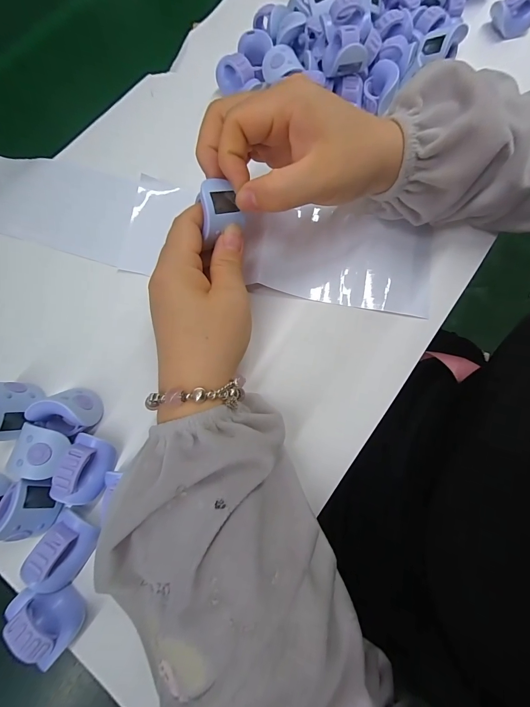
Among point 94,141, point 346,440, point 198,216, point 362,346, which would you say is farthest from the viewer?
point 94,141

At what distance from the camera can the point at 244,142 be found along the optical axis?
18.2 centimetres

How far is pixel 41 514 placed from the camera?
197 millimetres

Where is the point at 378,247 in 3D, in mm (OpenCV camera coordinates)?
(93, -87, 257)

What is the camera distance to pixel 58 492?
19.2 centimetres

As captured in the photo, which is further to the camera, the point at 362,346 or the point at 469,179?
the point at 362,346

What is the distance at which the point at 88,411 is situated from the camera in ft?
0.696

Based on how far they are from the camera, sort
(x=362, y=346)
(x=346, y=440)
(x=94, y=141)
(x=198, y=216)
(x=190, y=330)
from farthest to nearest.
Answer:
(x=94, y=141) → (x=362, y=346) → (x=346, y=440) → (x=198, y=216) → (x=190, y=330)

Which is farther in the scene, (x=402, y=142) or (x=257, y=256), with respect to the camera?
(x=257, y=256)

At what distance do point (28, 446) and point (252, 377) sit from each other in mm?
148

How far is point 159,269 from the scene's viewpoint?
18.3 cm

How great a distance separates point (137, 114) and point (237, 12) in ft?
0.563

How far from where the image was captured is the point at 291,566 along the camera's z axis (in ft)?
0.484

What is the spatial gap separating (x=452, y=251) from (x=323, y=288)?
4.45 inches

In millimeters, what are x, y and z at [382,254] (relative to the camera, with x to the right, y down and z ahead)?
(97, -82, 257)

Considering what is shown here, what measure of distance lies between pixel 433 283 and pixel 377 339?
67 mm

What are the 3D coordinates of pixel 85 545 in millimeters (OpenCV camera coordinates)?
(-112, 120, 194)

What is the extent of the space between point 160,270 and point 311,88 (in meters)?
0.132

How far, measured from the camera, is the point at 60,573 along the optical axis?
186 mm

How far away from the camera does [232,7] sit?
1.122ft

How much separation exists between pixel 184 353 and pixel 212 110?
0.495 feet

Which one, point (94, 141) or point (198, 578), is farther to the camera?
point (94, 141)

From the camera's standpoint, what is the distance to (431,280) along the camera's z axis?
0.252 meters
